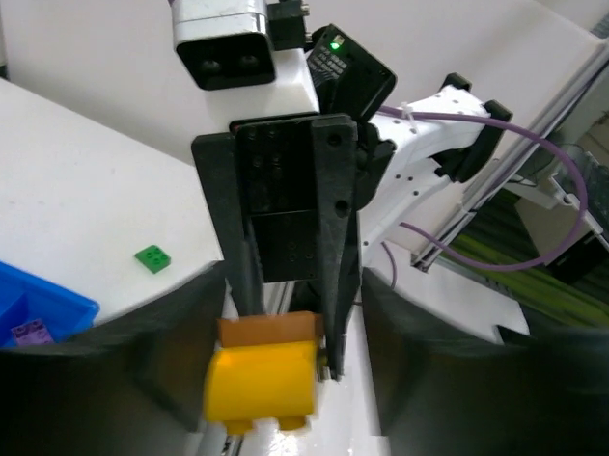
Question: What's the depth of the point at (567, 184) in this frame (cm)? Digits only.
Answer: 64.5

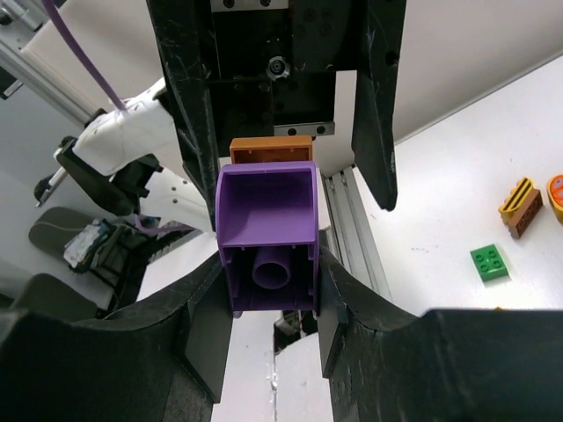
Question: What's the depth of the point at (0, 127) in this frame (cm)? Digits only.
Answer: 217.1

